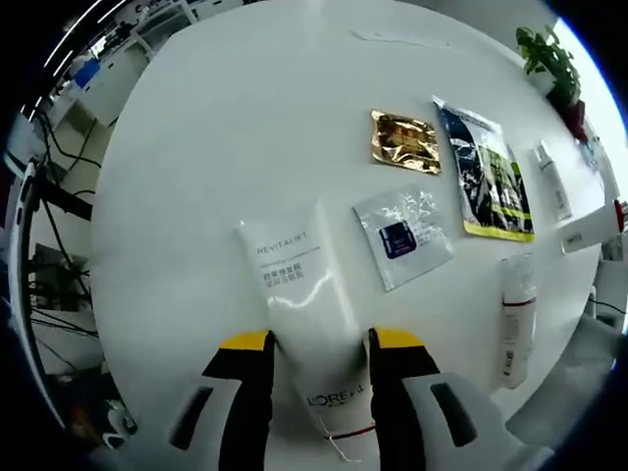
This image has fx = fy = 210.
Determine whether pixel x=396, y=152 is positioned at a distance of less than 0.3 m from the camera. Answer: Yes
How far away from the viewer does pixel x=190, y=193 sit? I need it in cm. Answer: 14.8 cm
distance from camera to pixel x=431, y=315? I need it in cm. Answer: 12.2 cm
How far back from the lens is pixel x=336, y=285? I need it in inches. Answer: 4.9 in
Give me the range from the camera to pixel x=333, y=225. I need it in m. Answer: 0.139 m
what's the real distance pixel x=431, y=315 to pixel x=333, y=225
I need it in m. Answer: 0.095 m
